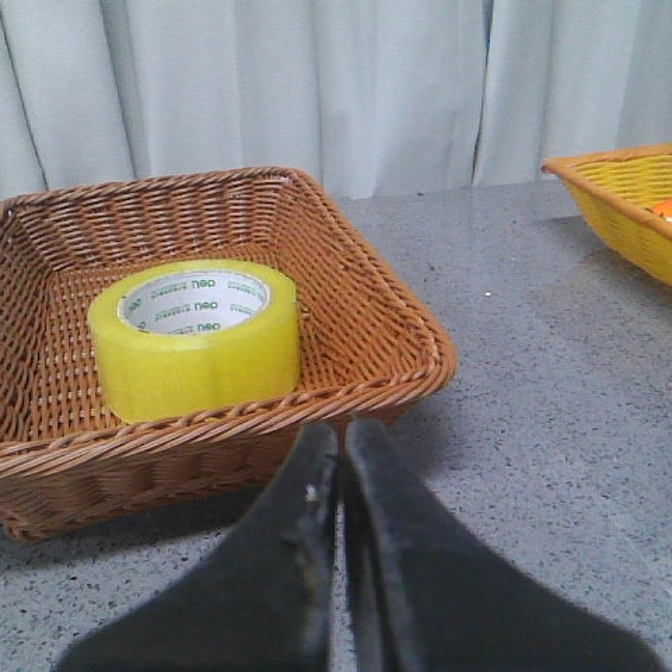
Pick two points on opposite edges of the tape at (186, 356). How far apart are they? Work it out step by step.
Physical size: about 10.2 cm
Opposite edges: (95, 354), (296, 317)
Size in the image = sqrt((296 - 95)^2 + (354 - 317)^2) = 204 px
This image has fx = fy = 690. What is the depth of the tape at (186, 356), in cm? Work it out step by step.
Depth = focal length * physical size / size in the image = 690 * 10.2 / 204 = 34.5 cm
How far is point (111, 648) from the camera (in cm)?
5.2
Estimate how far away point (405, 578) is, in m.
0.065
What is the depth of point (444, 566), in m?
0.068
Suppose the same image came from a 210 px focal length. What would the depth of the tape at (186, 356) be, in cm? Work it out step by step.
Depth = focal length * physical size / size in the image = 210 * 10.2 / 204 = 10.5 cm
